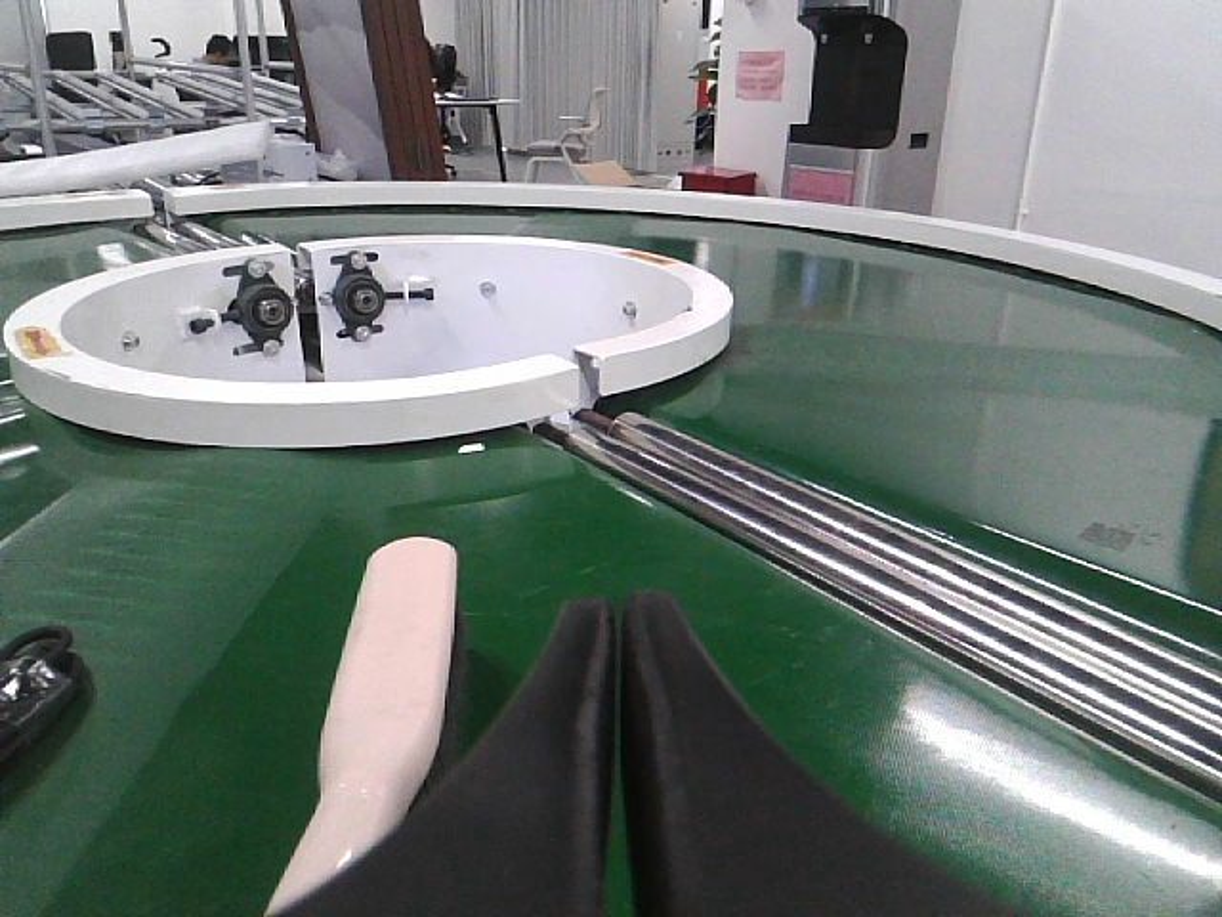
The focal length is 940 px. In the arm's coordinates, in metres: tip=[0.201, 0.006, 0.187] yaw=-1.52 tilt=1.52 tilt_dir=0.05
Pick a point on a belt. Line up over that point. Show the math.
Belt: pixel (191, 572)
Going straight down, the gripper lands: below the picture
Error right in the picture ≈ -0.206 m
Error up in the picture ≈ 0.315 m
Picture right, in the arm's axes = (cos(yaw), sin(yaw)) = (cos(-1.52), sin(-1.52)) = (0.051, -0.999)
Picture up, in the arm's axes = (-sin(yaw), cos(yaw)) = (0.999, 0.051)
Move = error right * picture right + error up * picture up = -0.206 * (0.051, -0.999) + 0.315 * (0.999, 0.051) = (0.304, 0.222) m
Goal = tip + move = (0.201, 0.006) + (0.304, 0.222) = (0.505, 0.228) m
Distance to move = sqrt(0.304^2 + 0.222^2) = 0.376 m
Lined up before moving (within 0.02 m)? 0.376 >= 0.02, so no
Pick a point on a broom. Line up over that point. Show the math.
Broom: pixel (390, 688)
Going straight down, the gripper lands: below the picture
Error right in the picture ≈ -0.068 m
Error up in the picture ≈ 0.149 m
Picture right, in the arm's axes = (cos(yaw), sin(yaw)) = (cos(-1.52), sin(-1.52)) = (0.051, -0.999)
Picture up, in the arm's axes = (-sin(yaw), cos(yaw)) = (0.999, 0.051)
Move = error right * picture right + error up * picture up = -0.068 * (0.051, -0.999) + 0.149 * (0.999, 0.051) = (0.145, 0.076) m
Goal = tip + move = (0.201, 0.006) + (0.145, 0.076) = (0.346, 0.082) m
Distance to move = sqrt(0.145^2 + 0.076^2) = 0.164 m
Lined up before moving (within 0.02 m)? 0.164 >= 0.02, so no
